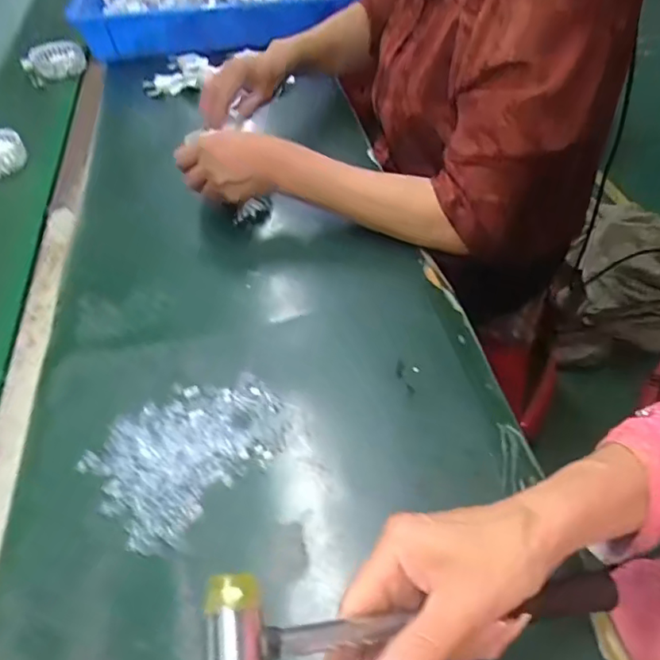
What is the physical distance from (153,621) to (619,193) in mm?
2149

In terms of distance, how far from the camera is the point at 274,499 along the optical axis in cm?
42.9

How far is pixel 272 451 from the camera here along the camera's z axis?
17.84 inches

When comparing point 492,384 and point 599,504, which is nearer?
point 599,504

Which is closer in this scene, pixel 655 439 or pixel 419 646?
pixel 419 646

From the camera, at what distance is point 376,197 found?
625mm

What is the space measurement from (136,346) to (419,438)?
294 mm

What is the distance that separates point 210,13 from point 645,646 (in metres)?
1.139

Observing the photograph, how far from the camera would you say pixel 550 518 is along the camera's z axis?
0.863 ft

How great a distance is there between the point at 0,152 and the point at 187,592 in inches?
28.63

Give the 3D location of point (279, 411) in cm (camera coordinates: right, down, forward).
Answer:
(-4.2, 7.4, 48.0)

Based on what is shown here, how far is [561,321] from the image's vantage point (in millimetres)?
1328

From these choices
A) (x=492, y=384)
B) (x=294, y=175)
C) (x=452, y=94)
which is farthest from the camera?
(x=294, y=175)

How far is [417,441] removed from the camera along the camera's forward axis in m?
0.454

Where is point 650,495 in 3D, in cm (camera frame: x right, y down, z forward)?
(19.0, 9.8, 29.5)

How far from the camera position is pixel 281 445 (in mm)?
457

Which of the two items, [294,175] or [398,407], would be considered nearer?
[398,407]

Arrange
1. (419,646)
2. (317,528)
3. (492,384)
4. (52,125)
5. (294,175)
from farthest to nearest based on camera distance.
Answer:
(52,125) → (294,175) → (492,384) → (317,528) → (419,646)

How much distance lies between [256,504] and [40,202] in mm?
571

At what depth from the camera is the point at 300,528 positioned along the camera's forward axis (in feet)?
1.355

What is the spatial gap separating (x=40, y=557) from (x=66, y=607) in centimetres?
4.9

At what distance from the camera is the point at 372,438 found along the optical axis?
0.462m

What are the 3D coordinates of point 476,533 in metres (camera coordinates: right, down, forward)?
(0.072, 0.100, 0.252)
